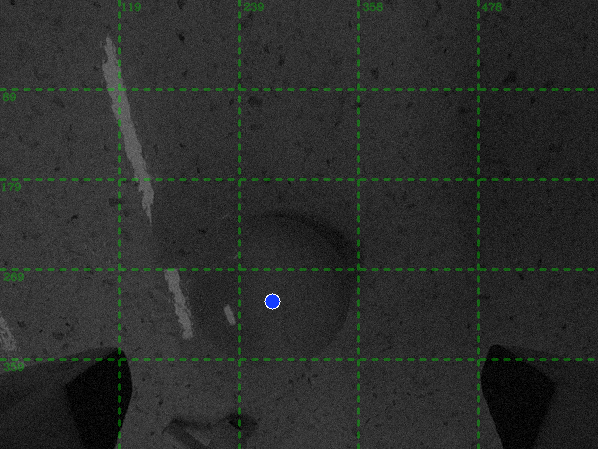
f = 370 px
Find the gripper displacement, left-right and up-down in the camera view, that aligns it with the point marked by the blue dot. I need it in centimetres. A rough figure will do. Left by 1 centimetre, then up by 1 centimetre.
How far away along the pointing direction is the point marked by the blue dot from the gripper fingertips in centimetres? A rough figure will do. 2 centimetres.
